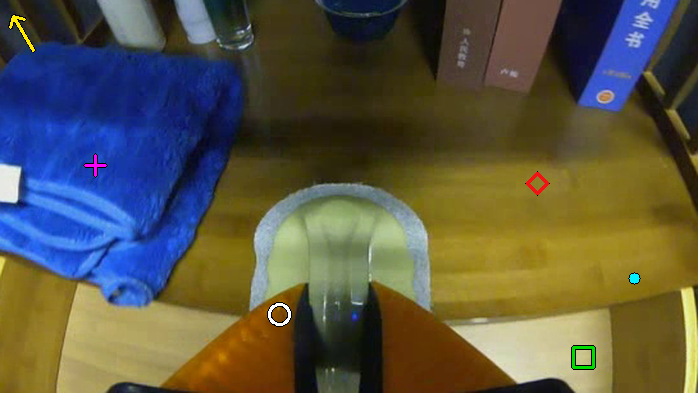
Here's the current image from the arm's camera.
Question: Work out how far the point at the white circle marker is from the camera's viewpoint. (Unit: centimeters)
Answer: 11.9 cm.

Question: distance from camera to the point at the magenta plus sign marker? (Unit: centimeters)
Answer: 20.1 cm.

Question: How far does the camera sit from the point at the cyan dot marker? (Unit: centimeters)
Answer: 21.1 cm.

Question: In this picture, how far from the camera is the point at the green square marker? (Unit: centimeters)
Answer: 29.1 cm.

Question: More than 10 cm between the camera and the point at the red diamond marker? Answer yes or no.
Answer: Yes.

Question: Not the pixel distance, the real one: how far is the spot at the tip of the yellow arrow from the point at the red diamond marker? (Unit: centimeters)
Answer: 43.2 cm.

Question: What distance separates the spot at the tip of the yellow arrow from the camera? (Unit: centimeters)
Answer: 23.3 cm.

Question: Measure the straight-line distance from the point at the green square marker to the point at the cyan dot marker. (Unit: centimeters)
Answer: 13.0 cm.

